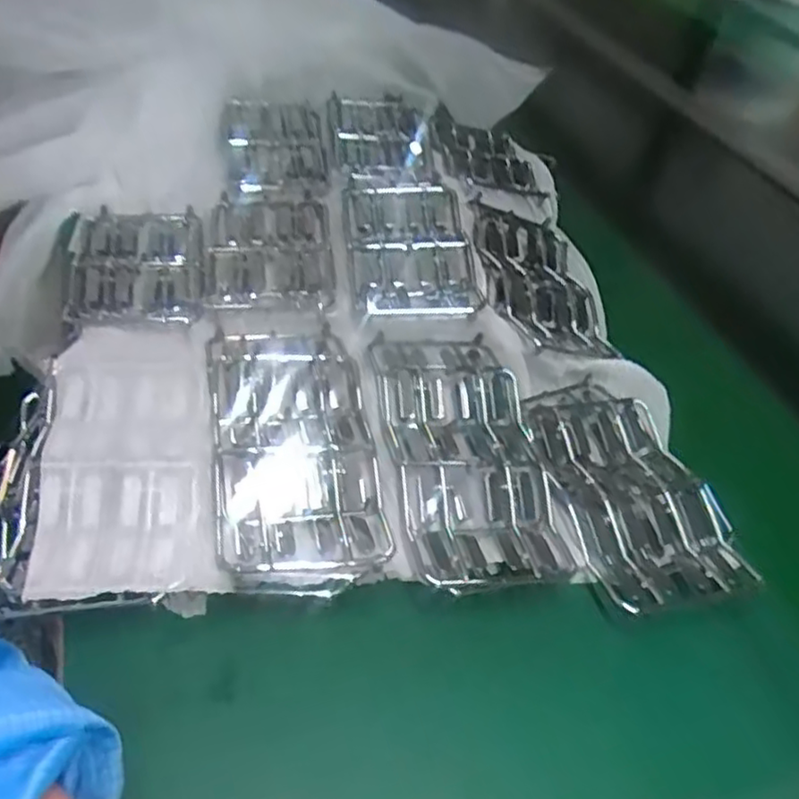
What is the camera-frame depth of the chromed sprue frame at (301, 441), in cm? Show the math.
Edge pixels: (299, 335), (299, 579)
True span across the view ≈ 14.1 cm
Apparent span = 579 − 335 = 244 px
Focal length ≈ 700 px
Distance = focal length × true span ÷ apparent span = 700 × 14.1 ÷ 244 = 40.5 cm
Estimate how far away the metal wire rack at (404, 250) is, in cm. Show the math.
Edge pixels: (346, 249), (472, 250)
True span across the view ≈ 9.4 cm
Apparent span = √((472 − 346)² + (250 − 249)²) = 126 px
Distance = focal length × true span ÷ apparent span = 700 × 9.4 ÷ 126 = 52.2 cm
